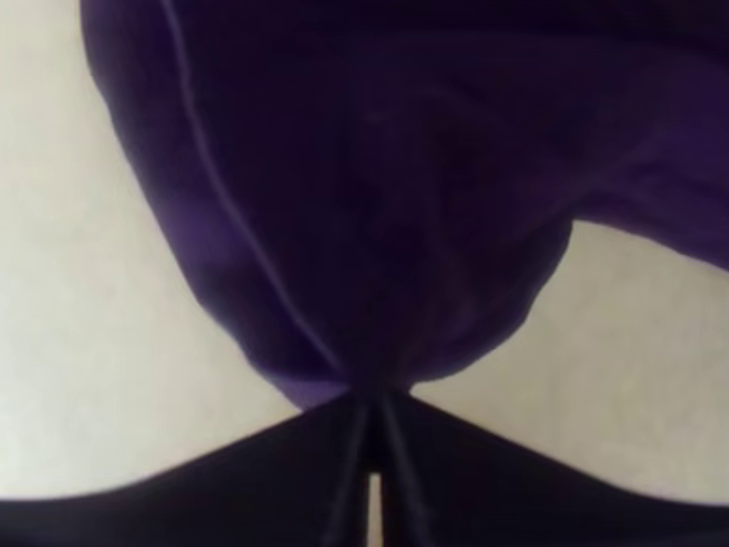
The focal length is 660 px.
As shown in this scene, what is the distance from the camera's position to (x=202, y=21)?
0.202m

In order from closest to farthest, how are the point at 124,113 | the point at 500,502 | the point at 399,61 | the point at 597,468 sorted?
the point at 500,502, the point at 124,113, the point at 399,61, the point at 597,468

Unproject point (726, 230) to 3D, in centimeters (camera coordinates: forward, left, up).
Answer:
(27.5, -17.0, 1.8)

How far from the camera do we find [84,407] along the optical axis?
0.638ft

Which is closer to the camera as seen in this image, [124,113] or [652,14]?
[124,113]

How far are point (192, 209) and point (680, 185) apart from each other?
0.203 meters

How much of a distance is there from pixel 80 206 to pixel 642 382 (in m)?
0.237

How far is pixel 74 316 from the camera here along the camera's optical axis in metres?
0.195

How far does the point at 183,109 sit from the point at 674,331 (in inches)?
9.04

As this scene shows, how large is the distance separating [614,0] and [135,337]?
23.7 centimetres

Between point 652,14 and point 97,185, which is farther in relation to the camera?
point 652,14

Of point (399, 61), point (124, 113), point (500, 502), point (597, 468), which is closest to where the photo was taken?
point (500, 502)

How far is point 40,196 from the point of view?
193 millimetres

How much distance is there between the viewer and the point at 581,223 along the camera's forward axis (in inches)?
9.99

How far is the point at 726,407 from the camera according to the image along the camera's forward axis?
28.8 cm

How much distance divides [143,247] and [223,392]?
0.176 feet

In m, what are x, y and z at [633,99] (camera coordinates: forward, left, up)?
(0.246, -0.110, 0.070)

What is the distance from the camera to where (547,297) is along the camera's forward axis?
25.2 cm

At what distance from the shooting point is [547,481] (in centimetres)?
6.4

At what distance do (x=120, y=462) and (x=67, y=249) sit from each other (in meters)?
0.071

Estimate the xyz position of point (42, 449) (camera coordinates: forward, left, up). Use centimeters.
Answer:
(18.9, 10.4, -5.8)

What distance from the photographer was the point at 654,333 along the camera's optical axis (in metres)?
0.273

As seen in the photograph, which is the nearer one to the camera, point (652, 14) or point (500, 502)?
point (500, 502)
